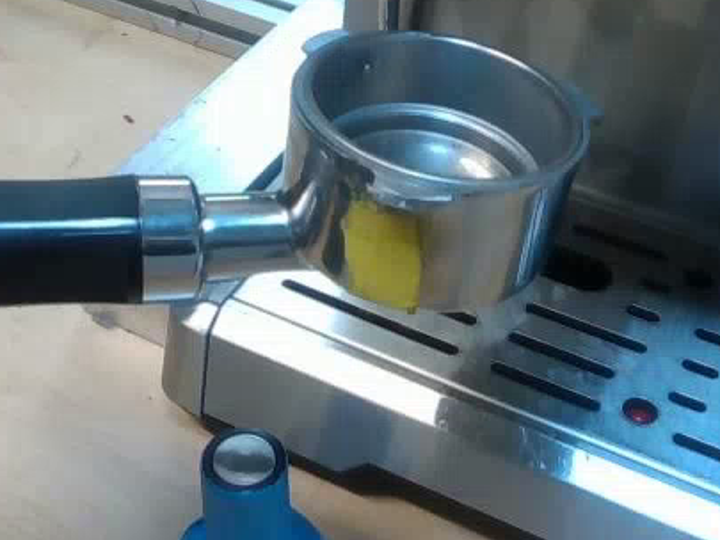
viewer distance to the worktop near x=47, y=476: 38 cm.
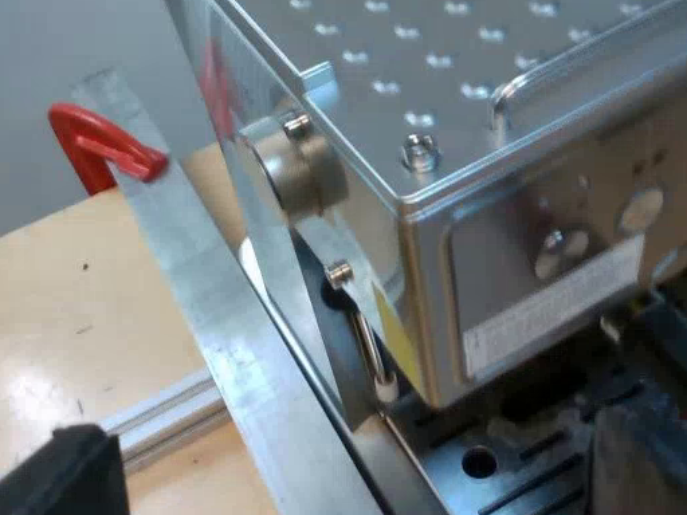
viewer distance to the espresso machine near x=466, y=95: 22 cm.
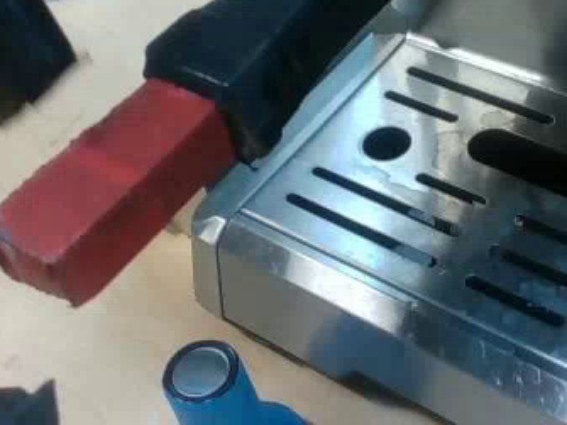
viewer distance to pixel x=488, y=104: 39 cm.
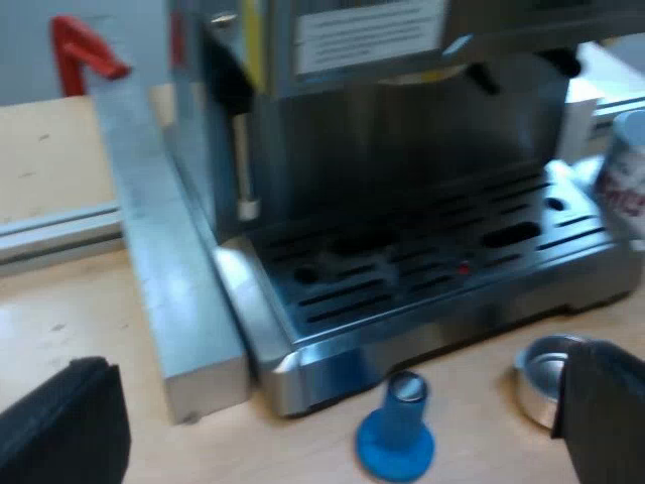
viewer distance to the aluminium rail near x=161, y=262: 44 cm.
